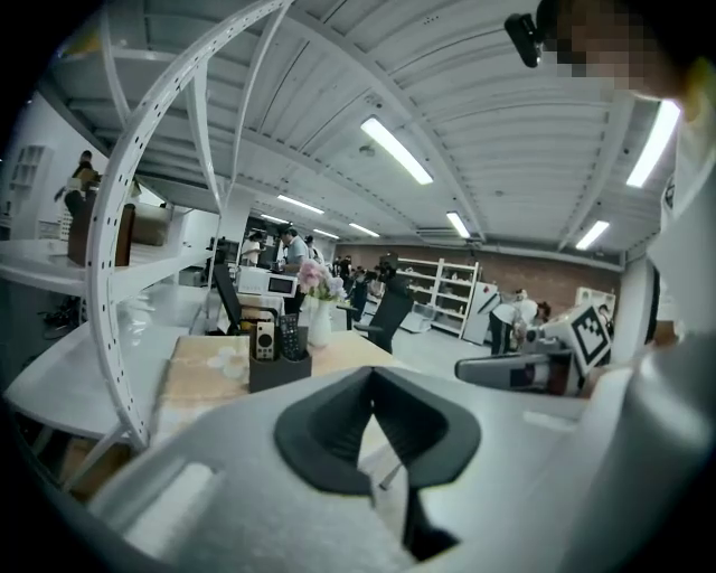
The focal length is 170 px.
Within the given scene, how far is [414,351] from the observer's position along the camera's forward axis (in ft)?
8.929

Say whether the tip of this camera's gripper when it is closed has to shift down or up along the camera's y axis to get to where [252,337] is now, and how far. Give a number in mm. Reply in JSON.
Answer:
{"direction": "down", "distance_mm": 80}

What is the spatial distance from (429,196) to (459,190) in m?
0.865

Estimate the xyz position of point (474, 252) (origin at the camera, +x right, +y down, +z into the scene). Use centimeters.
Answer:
(303.6, -90.2, 418.9)

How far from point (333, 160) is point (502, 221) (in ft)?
11.921

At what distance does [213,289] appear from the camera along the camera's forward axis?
3309 millimetres

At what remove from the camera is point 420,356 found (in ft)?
8.413

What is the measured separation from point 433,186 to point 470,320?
322.1 cm

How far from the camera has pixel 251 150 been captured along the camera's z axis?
225.1 cm

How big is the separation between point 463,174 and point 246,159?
4.011 m

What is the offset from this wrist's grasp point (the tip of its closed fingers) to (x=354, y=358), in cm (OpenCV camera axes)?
(-5.5, 25.0, 54.7)

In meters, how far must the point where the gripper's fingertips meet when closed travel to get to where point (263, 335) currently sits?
0.384

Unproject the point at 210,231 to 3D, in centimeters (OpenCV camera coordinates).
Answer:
(-424.0, -147.3, 356.3)

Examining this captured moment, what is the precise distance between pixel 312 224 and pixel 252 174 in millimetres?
2318

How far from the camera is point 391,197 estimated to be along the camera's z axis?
347.6cm

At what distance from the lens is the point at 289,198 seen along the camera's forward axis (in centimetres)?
349.7

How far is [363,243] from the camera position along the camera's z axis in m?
5.478

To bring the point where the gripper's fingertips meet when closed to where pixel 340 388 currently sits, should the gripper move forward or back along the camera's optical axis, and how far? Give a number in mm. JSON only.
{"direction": "back", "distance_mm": 35}

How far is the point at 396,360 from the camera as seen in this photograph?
0.704 meters

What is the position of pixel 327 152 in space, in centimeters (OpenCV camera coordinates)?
(-62.4, -214.8, 230.2)

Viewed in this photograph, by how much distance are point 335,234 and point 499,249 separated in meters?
4.793

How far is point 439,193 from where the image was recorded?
280.5 centimetres

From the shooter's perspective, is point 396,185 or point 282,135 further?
point 396,185

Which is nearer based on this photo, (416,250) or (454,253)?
(454,253)

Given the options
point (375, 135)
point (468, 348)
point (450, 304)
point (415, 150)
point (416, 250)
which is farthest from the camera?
point (416, 250)

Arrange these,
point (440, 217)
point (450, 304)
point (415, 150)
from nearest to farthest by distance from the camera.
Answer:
point (415, 150), point (440, 217), point (450, 304)

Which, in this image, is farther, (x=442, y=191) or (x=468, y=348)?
(x=468, y=348)
